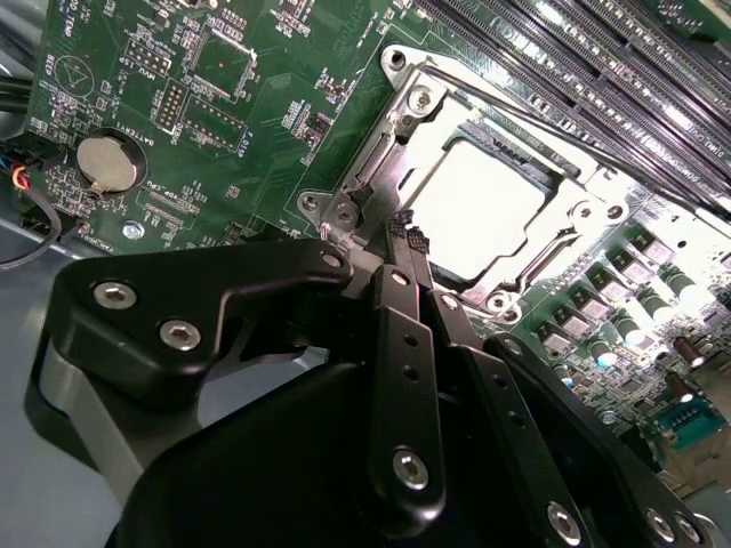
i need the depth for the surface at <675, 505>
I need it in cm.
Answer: 8.4 cm.
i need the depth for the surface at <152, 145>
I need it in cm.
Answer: 15.4 cm.
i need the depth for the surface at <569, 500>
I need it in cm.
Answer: 7.1 cm.
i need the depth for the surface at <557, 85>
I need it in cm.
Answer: 13.6 cm.
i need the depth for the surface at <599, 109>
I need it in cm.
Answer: 14.0 cm.
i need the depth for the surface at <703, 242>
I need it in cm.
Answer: 16.7 cm.
